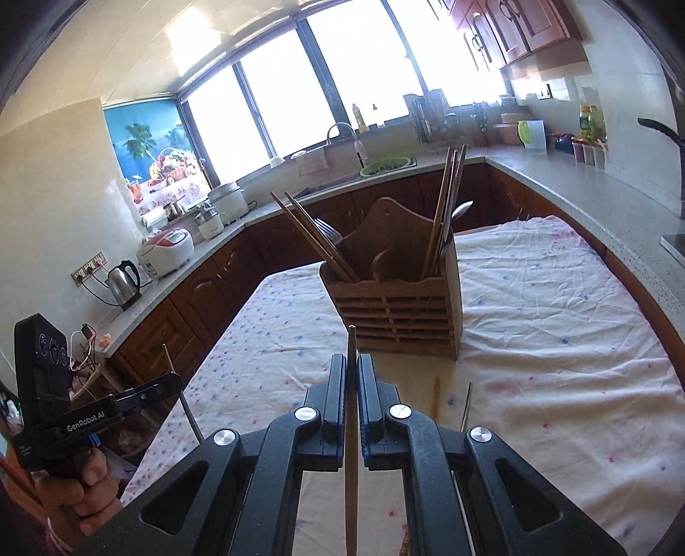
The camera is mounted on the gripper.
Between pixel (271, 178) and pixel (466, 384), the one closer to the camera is pixel (466, 384).
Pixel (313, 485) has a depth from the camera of 0.218 metres.
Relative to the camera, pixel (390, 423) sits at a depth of 0.070 metres.
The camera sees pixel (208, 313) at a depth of 1.202 metres.
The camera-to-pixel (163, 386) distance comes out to 0.165 metres.
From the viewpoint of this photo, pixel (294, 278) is 0.651 metres away.
